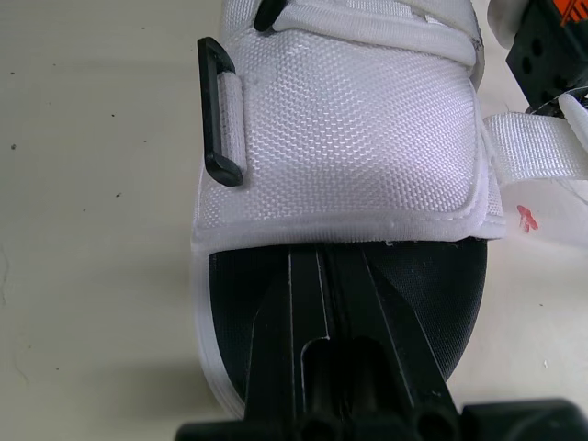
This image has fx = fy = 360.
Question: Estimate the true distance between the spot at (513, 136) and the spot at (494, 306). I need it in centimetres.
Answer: 6.3 cm

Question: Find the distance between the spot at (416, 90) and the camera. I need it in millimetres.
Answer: 99 mm

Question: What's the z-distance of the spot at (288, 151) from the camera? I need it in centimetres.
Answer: 8.7 cm

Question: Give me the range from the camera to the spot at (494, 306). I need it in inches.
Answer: 5.3 in

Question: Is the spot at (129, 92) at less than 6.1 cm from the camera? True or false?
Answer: false

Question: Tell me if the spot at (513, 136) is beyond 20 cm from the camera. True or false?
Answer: false

